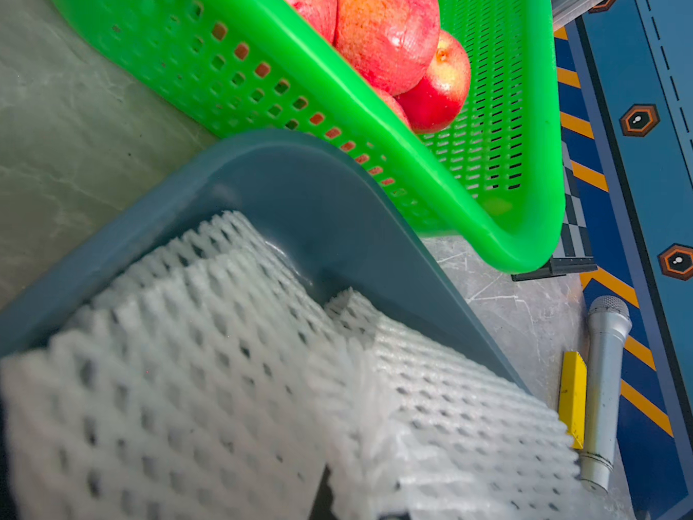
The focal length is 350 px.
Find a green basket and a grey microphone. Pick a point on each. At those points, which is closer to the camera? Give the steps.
Green basket: pixel (181, 14), depth ≈ 10.0 cm
Grey microphone: pixel (609, 324), depth ≈ 43.2 cm
Compare the depths: 10.0 < 43.2
Answer: green basket
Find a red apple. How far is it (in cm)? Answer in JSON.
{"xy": [431, 104], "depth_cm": 21.7}
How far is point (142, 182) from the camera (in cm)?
13.9
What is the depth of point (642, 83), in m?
0.494
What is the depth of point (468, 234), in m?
0.122
